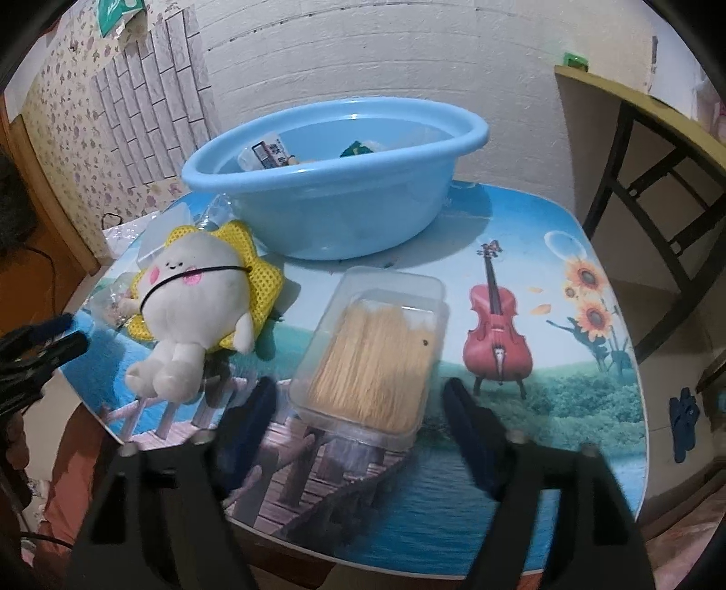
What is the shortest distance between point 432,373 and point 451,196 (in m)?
0.205

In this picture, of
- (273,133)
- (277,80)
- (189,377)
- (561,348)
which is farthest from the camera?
(277,80)

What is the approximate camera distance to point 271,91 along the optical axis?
535 mm

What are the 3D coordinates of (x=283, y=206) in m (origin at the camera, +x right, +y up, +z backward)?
(-0.044, 0.058, -0.149)

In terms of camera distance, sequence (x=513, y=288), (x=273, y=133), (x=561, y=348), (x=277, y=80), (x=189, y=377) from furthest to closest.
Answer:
(x=277, y=80), (x=273, y=133), (x=513, y=288), (x=561, y=348), (x=189, y=377)

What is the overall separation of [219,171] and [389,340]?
206mm

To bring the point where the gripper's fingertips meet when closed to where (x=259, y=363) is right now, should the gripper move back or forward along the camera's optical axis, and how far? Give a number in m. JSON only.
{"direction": "forward", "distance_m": 0.032}

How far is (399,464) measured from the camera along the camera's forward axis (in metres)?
0.117

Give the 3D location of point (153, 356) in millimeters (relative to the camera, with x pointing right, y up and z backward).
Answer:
(-117, -29, -124)

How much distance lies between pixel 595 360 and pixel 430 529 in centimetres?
14.8

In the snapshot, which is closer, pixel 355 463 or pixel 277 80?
pixel 355 463

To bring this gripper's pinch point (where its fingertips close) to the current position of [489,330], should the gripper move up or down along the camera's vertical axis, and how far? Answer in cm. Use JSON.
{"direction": "up", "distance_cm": 2.2}

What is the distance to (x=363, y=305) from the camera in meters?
0.182

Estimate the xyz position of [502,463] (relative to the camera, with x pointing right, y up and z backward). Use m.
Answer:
(0.040, -0.044, -0.061)

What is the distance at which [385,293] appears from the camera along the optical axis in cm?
18.8

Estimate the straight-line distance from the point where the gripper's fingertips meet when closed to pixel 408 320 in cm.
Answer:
5.9

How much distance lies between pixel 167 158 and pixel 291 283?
964 millimetres

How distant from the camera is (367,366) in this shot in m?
0.153

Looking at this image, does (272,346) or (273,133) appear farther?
(273,133)

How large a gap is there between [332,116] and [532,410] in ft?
1.142

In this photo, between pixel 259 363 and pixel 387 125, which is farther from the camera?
pixel 387 125

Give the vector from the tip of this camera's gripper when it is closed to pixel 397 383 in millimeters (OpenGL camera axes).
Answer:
(19, -5, -16)

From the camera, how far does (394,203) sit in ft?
0.528

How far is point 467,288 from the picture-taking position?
0.185m

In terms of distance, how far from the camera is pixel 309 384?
0.149 metres

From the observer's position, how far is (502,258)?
8.00 inches

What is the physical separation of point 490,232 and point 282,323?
19.2 cm
